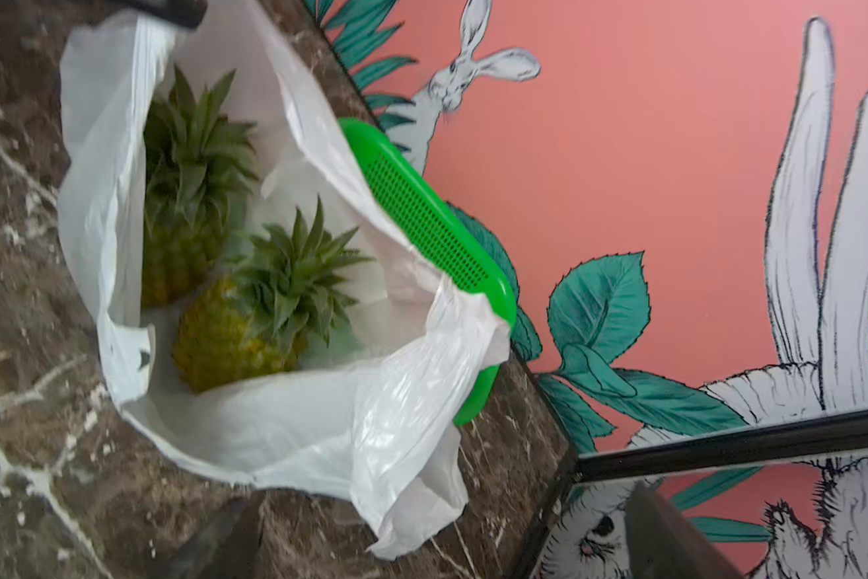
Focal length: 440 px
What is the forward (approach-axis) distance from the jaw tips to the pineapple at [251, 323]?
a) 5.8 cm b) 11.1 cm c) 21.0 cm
c
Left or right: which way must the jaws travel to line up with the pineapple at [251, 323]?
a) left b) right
a
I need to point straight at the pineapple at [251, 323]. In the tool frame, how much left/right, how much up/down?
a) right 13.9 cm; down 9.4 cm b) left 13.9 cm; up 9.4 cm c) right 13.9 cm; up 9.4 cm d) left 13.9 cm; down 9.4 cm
d
